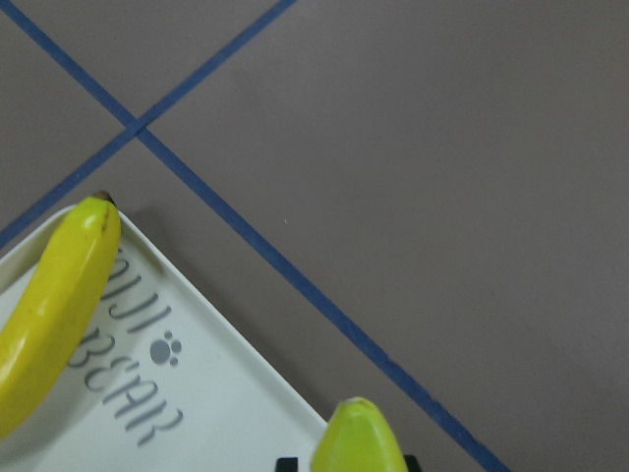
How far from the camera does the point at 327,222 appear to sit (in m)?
0.31

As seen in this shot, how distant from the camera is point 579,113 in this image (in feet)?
1.12

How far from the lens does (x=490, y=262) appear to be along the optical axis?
30.4cm

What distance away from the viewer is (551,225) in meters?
0.31

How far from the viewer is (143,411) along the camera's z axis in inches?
10.56

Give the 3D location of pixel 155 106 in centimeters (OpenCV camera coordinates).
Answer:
(-11.7, -9.7, 33.6)

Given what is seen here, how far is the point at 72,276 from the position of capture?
0.25 metres

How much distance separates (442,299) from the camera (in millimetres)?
296

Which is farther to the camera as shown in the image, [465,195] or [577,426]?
[465,195]

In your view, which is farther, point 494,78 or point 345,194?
point 494,78

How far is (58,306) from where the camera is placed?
0.819ft

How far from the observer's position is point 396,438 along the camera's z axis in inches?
10.59

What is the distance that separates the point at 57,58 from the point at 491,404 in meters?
0.39

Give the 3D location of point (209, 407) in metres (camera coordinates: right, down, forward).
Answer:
(-0.062, 0.100, 0.270)

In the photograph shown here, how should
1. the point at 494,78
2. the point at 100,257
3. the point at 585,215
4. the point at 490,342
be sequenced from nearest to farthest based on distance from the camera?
the point at 100,257
the point at 490,342
the point at 585,215
the point at 494,78

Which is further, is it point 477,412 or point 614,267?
point 614,267

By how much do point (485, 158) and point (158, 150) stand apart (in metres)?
0.23

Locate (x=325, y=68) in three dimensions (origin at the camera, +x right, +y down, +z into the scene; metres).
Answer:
(0.008, -0.130, 0.350)

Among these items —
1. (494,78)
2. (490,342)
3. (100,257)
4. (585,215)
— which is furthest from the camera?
(494,78)

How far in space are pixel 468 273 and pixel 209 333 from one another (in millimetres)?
171

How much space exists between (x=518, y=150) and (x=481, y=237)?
2.94 inches

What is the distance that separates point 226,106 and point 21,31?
0.584ft

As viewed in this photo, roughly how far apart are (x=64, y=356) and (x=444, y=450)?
22.5 cm
